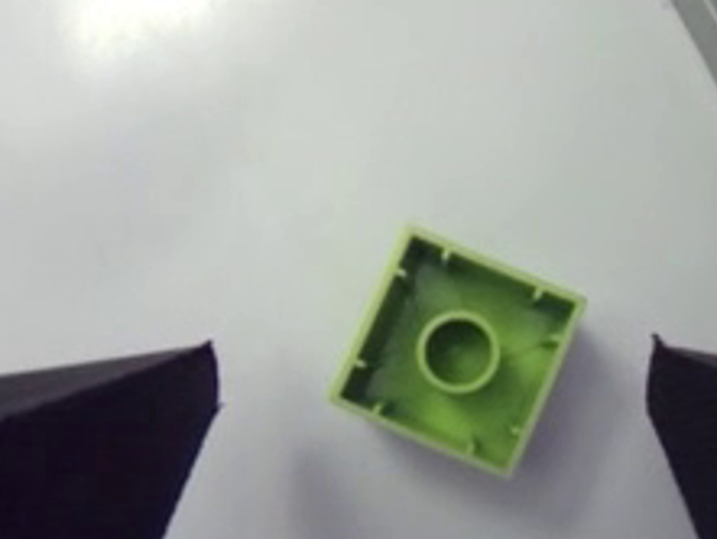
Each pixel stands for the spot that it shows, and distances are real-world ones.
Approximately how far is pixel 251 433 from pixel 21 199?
0.241ft

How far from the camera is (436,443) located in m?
0.113

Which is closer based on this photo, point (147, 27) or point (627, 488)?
point (627, 488)

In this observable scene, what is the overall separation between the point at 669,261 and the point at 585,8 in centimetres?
5.6

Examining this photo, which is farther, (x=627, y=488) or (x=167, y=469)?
(x=627, y=488)

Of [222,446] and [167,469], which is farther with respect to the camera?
[222,446]

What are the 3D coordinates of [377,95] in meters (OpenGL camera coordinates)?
(0.004, 0.035, -0.145)

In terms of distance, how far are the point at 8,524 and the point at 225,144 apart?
0.332 feet

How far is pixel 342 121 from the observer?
0.146 meters

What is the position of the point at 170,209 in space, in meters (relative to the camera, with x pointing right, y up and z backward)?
(-0.039, 0.012, -0.148)

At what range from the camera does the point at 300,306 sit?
5.60 inches

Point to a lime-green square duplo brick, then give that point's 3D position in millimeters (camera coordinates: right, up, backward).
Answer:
[462,349], at (17, -13, -121)

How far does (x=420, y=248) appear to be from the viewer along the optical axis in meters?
0.122

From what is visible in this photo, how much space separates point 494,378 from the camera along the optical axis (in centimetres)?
11.9

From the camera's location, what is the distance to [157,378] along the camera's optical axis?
95 millimetres

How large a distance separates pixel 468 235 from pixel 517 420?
1.54 inches

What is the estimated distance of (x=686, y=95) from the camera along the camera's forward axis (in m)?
0.137

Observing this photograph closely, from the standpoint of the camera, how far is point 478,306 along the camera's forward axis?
12.2cm
